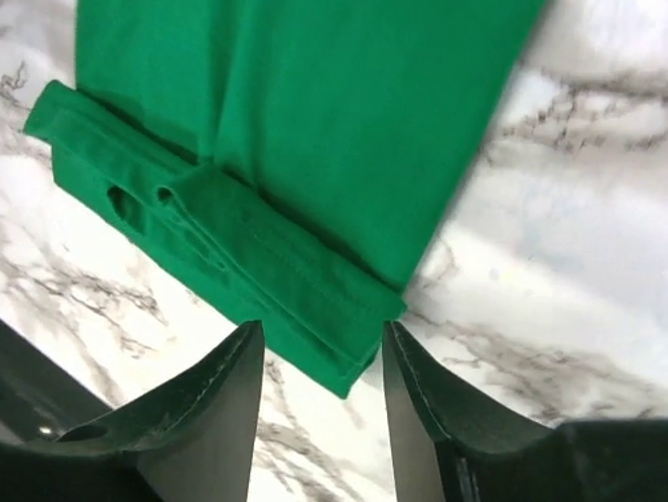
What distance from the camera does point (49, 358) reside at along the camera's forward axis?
0.400m

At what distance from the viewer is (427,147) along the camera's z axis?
0.608 ft

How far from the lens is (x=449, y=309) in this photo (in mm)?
211

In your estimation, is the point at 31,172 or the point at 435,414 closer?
the point at 435,414

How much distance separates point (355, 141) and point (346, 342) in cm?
7.6

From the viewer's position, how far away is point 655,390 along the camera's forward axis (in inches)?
7.05

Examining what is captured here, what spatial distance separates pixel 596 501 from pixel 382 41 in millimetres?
173

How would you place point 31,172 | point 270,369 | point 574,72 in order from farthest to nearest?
point 31,172, point 270,369, point 574,72

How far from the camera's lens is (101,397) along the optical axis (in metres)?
0.379

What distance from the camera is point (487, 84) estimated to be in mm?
169

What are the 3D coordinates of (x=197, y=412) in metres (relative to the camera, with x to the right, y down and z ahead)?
(-0.022, 0.026, 0.085)

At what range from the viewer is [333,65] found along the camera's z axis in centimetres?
19.3

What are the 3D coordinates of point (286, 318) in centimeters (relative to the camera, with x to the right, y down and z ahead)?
(-1.9, 2.8, 21.3)

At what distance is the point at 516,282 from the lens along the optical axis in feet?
0.632

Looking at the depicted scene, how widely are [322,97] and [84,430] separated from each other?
0.153 metres

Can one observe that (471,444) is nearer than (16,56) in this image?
Yes

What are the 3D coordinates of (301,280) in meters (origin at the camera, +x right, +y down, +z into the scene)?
(-0.013, 0.011, 0.202)

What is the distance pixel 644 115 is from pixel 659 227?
0.116 feet

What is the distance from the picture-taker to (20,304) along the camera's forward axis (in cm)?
39.6

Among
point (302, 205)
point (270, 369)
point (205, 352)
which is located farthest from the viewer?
point (205, 352)

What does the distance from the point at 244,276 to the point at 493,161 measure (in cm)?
10.0

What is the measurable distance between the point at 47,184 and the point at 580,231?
0.305m

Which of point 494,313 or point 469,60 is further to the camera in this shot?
point 494,313
